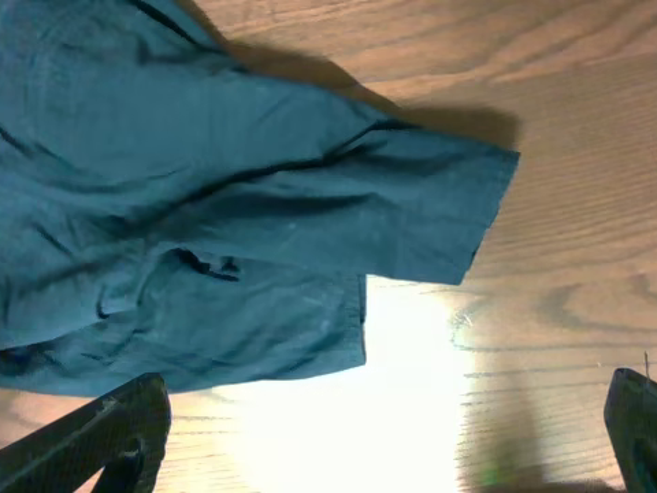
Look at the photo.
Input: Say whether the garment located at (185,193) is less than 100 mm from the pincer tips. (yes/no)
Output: No
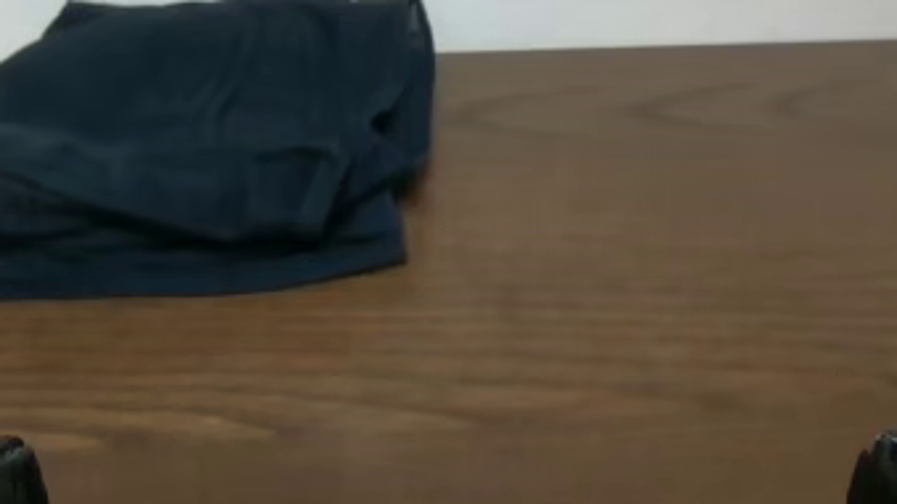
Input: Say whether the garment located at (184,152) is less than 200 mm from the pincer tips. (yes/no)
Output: No
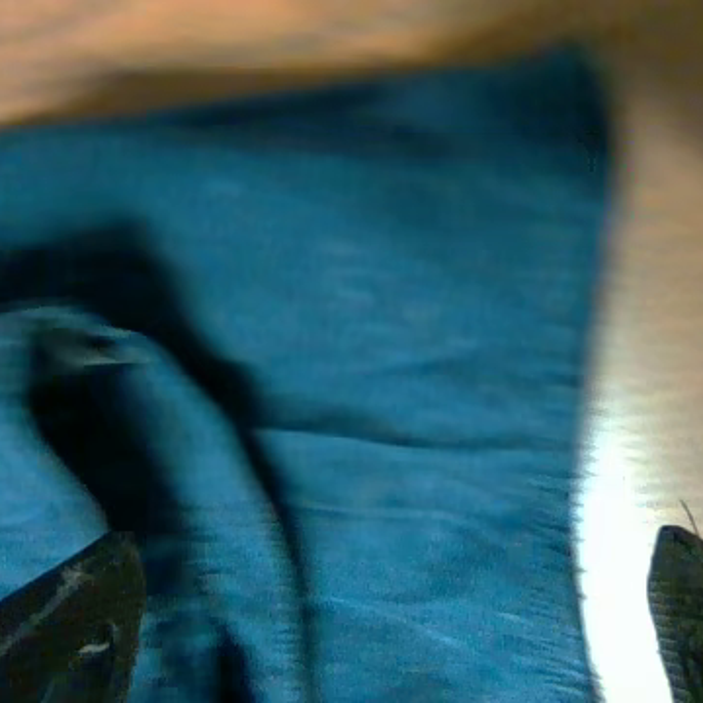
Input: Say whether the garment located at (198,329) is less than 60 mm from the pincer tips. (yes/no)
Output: No
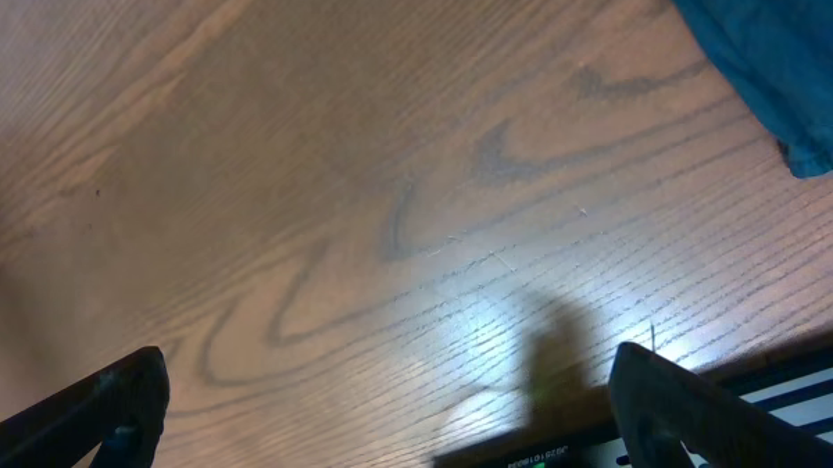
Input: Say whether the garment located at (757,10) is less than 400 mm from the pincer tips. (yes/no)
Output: Yes
